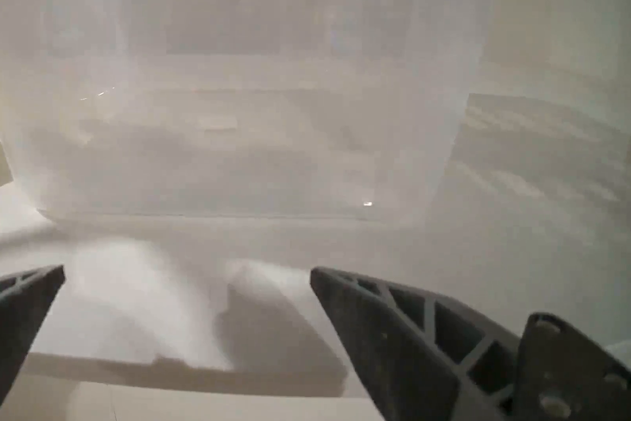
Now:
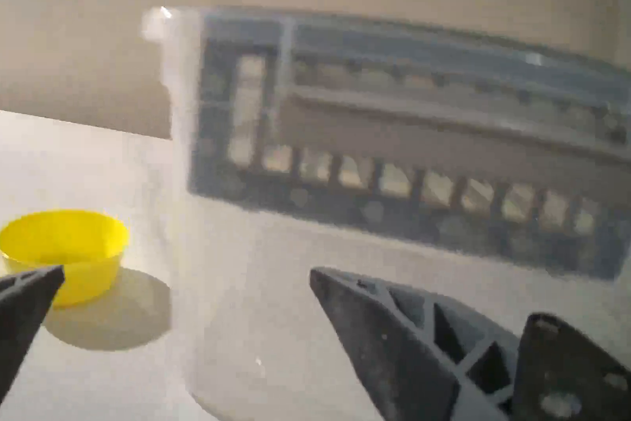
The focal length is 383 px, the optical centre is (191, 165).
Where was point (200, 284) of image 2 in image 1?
[4, 49]
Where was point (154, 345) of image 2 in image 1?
[5, 187]
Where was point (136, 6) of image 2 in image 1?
out of view
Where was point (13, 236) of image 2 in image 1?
out of view
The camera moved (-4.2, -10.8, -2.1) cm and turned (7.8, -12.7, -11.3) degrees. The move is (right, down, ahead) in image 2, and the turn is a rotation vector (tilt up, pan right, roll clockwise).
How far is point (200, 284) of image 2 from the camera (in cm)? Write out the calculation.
Match in image 1: (4, 49)
Lens distortion: too large to triangulate
Estimated depth ≈ 21.3 cm
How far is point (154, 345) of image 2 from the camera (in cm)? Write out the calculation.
Match in image 1: (5, 187)
Lens distortion: small
Corrected for the turn = (5, 187) rotated by (-7.8, 12.7, 11.3) degrees = (94, 209)
Disparity in y = 209 − 345 = -136 px
Pixels from centre = 209 − 165 = 44 px
Depth = (focal length × move down − pixels from centre × move ahead) ÷ disparity = (383 × (-10.8) − 44 × (-2.1)) ÷ (-136) = (-4136.4 − (-92.4)) ÷ (-136) = -4044 ÷ (-136) = 29.7 cm
